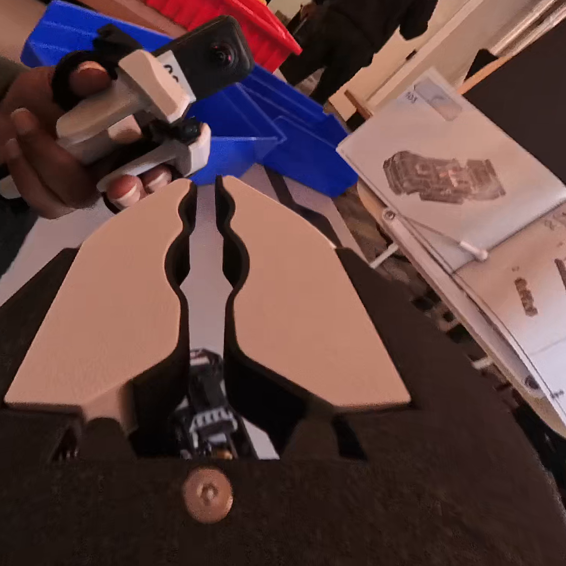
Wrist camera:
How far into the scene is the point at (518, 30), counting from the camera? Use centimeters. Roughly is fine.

481 centimeters.

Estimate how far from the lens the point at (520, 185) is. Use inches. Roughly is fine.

17 inches.

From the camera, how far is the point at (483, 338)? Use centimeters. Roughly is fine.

44 centimeters.

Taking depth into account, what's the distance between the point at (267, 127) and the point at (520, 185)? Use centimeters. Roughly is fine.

32 centimeters.

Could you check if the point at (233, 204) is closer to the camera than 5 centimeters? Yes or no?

No.

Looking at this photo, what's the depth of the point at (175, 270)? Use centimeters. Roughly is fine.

9 centimeters.

